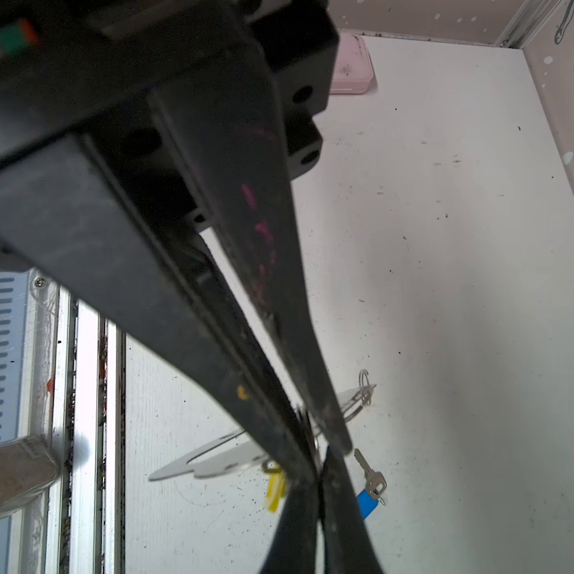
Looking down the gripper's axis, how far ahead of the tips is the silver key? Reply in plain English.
Looks like 17.2 cm.

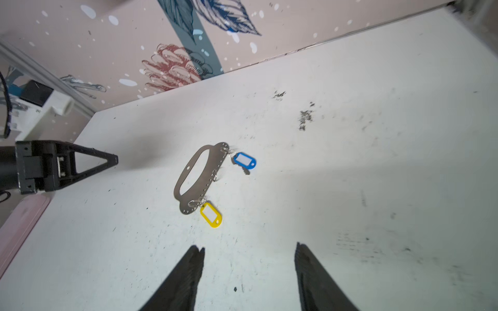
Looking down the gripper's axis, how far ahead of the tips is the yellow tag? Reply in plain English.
Looks like 15.9 cm.

